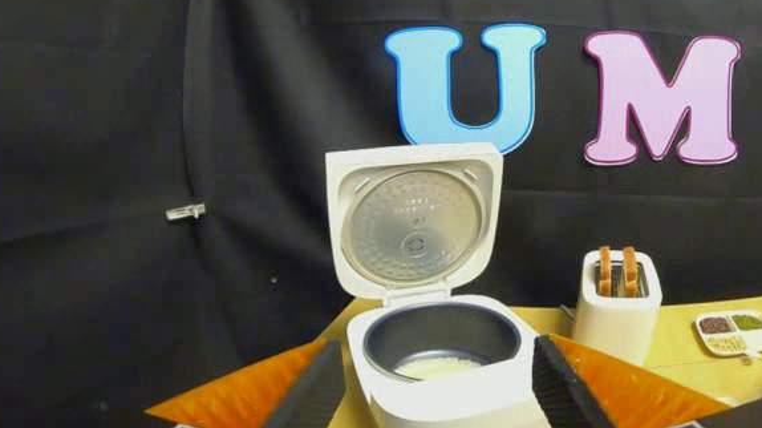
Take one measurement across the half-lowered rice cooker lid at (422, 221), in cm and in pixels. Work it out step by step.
Physical span ≈ 23.8 cm
Endpoints: (330, 226), (496, 218)
Apparent span = √((496 - 330)² + (226 - 218)²) = 166 px
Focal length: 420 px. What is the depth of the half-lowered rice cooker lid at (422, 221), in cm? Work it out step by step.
Depth = focal length × physical span / apparent span = 420 × 23.8 / 166 = 60.2 cm
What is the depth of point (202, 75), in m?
0.90
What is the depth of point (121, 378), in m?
0.62
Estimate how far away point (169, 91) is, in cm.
84.2
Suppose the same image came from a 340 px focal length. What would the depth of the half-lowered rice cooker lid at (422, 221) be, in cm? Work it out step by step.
Depth = focal length × physical span / apparent span = 340 × 23.8 / 166 = 48.7 cm
